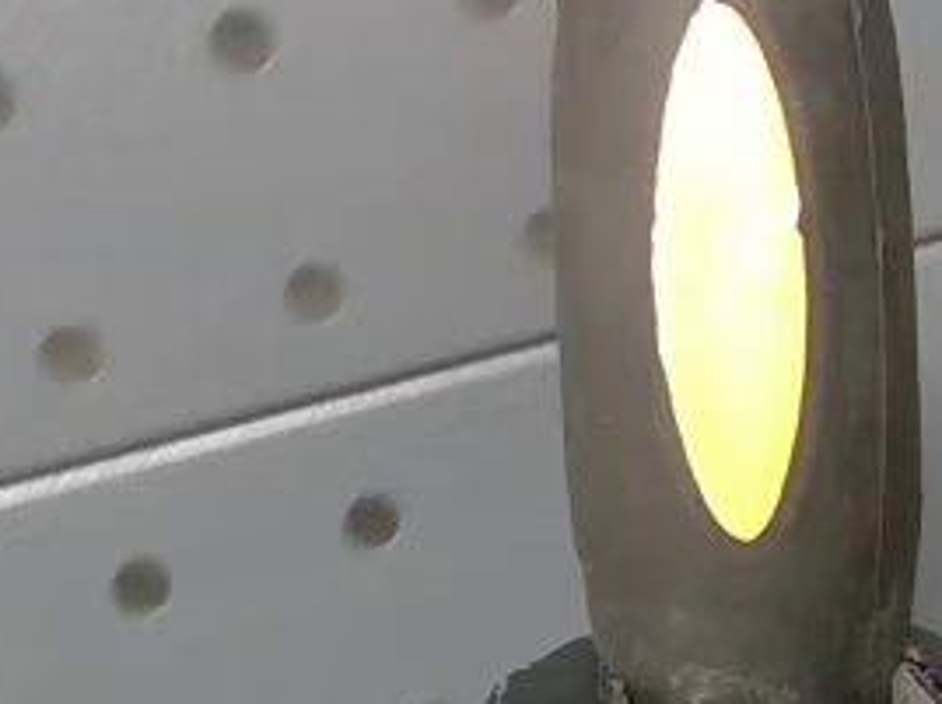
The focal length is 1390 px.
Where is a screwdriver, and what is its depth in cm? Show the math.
Location: (726, 92)
Endpoints: (589, 610), (908, 601)
Span in the image = sqrt((908 - 589)^2 + (610 - 601)^2) = 319 px
Physical span ≈ 2.1 cm
Depth = focal length * physical span / span in the image = 1390 * 2.1 / 319 = 9.2 cm
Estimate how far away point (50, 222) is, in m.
0.14
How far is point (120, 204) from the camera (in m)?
0.14
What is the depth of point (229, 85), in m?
0.14
